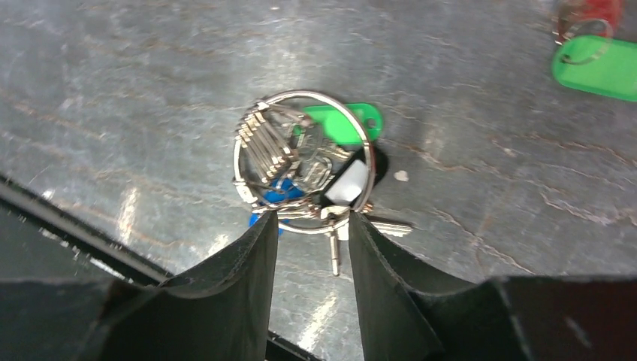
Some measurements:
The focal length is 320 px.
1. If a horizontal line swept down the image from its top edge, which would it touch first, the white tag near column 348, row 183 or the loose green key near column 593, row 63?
the loose green key
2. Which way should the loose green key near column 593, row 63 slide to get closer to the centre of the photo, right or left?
left
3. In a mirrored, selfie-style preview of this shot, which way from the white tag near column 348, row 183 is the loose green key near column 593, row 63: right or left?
left
